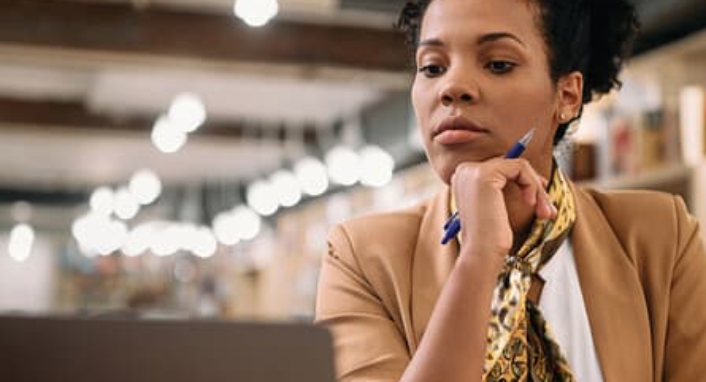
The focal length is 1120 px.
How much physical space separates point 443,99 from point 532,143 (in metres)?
0.17

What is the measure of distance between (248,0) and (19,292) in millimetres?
17572

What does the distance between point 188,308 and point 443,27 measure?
60.2ft

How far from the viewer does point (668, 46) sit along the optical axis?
18.8 feet

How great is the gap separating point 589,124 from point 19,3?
3367 millimetres

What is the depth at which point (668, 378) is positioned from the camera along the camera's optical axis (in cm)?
156

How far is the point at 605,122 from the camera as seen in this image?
590cm

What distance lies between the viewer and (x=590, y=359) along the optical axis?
5.09 feet

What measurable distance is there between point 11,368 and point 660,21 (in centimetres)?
502

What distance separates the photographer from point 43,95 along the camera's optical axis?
10328 mm

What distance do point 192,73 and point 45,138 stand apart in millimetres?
4617

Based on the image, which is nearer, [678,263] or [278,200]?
[678,263]

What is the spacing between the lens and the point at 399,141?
9107mm

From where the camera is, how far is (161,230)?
16307 mm

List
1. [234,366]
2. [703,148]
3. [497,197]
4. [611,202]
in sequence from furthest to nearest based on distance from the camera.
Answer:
[703,148], [611,202], [497,197], [234,366]

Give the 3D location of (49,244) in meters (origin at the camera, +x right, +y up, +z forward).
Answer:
(-5.81, -1.04, 21.74)

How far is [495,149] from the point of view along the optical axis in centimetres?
157

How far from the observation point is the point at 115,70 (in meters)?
8.59

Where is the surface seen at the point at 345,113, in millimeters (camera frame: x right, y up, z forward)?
(-72, 727, 10533)

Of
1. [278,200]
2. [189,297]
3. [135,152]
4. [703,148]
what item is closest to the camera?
[703,148]

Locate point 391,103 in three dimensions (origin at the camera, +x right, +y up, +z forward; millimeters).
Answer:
(320, 728, 9372)

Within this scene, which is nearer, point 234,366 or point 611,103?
point 234,366

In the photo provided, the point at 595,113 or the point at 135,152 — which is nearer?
the point at 595,113
